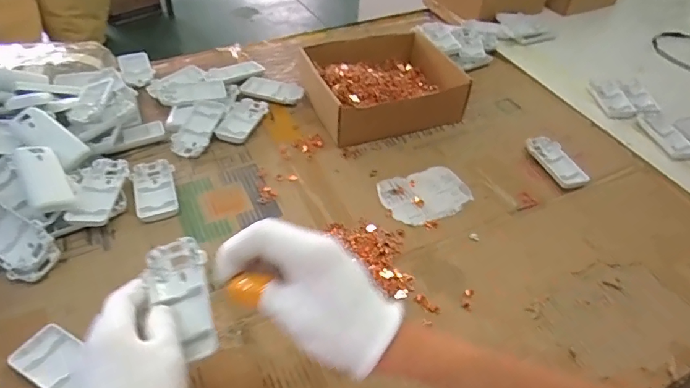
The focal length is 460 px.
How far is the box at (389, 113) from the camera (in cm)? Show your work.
Edge pixels: (311, 104), (466, 72)
Real span ≈ 24.4 cm
Apparent span = √((466 − 311)² + (104 − 72)²) = 158 px
Distance from the camera = focal length × real span ÷ apparent span = 460 × 24.4 ÷ 158 = 71.0 cm
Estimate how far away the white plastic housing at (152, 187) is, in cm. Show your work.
Edge pixels: (151, 162), (159, 220)
Real span ≈ 7.2 cm
Apparent span = √((159 − 151)² + (220 − 162)²) = 59 px
Distance from the camera = focal length × real span ÷ apparent span = 460 × 7.2 ÷ 59 = 56.1 cm
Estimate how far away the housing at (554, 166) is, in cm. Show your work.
Edge pixels: (533, 137), (580, 187)
Real span ≈ 9.6 cm
Apparent span = √((580 − 533)² + (187 − 137)²) = 69 px
Distance from the camera = focal length × real span ÷ apparent span = 460 × 9.6 ÷ 69 = 64.0 cm
